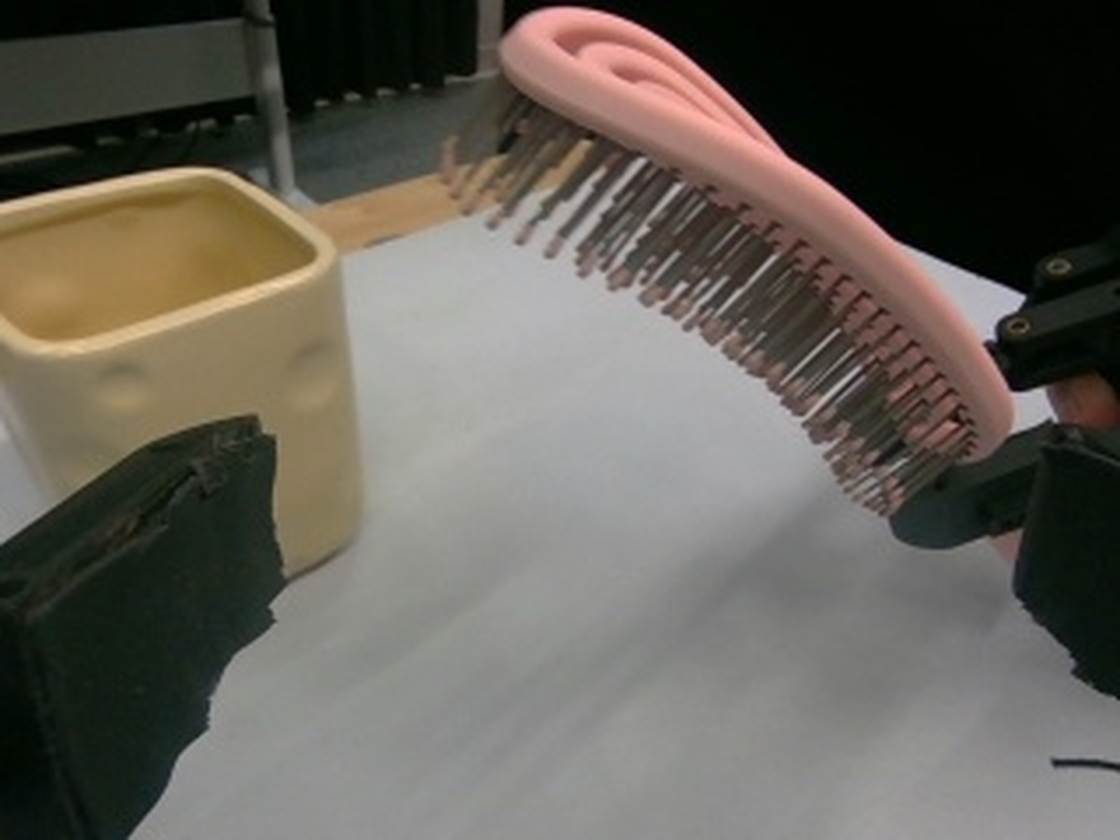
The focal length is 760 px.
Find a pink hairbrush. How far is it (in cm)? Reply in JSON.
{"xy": [684, 211], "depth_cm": 11.2}
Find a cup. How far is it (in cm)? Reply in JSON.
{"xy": [138, 288], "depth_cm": 24.1}
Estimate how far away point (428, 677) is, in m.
0.232
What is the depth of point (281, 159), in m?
1.671
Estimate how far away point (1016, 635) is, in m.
0.269
